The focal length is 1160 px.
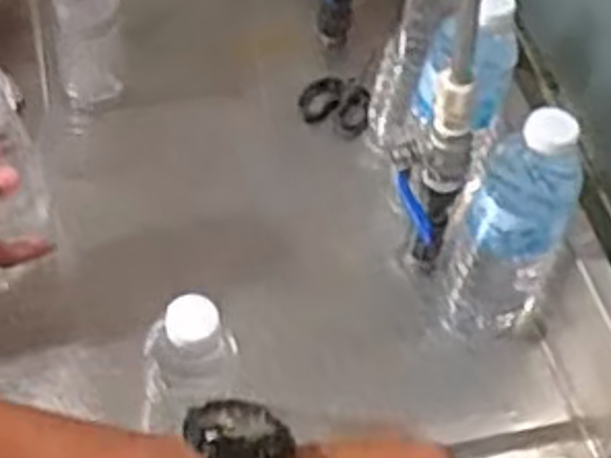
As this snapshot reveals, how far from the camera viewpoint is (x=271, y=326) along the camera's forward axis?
863mm

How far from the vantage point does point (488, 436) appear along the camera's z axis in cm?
83.3

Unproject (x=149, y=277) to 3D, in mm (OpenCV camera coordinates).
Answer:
(-118, 37, 881)

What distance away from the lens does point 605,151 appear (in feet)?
3.101

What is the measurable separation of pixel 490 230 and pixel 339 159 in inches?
8.41

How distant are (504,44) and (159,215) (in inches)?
11.76

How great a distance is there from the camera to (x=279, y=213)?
942 millimetres

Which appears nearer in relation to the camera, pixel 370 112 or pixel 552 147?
pixel 552 147

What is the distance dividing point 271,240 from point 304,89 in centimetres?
15.9

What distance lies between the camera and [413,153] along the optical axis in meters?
0.809

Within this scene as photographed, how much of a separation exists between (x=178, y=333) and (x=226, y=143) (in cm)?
32.5

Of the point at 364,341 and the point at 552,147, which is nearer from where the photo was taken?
the point at 552,147

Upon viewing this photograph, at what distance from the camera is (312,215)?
93.9cm

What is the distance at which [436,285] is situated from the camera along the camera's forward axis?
889mm

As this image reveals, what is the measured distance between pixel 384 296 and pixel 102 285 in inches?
8.50

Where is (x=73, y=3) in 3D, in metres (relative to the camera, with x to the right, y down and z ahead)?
(-0.187, -0.183, 0.919)

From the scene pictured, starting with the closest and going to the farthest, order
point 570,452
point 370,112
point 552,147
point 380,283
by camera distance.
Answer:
point 552,147, point 570,452, point 380,283, point 370,112

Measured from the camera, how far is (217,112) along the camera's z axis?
996mm

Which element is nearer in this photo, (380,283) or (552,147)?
(552,147)

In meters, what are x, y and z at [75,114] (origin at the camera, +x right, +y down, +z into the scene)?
(-0.197, -0.098, 0.979)

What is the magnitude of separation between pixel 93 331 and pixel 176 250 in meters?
0.094

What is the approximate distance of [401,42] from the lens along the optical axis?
91.0cm

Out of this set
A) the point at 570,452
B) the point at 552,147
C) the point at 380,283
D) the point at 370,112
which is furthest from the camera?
the point at 370,112
